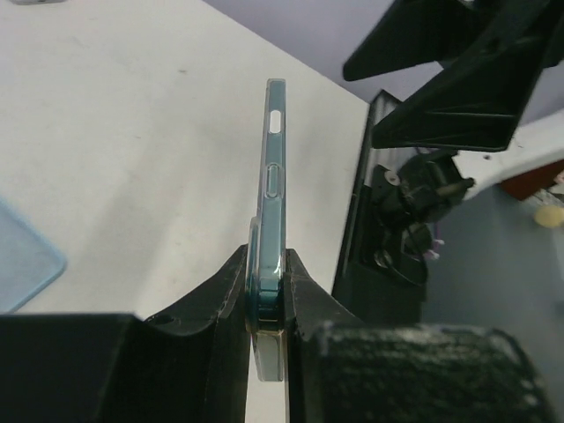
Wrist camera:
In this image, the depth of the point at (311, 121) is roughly 59.3 cm.
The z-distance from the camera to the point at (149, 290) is 36.7 cm.
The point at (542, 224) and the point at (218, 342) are 91.5 cm apart.
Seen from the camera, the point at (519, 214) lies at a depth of 75.7 cm.
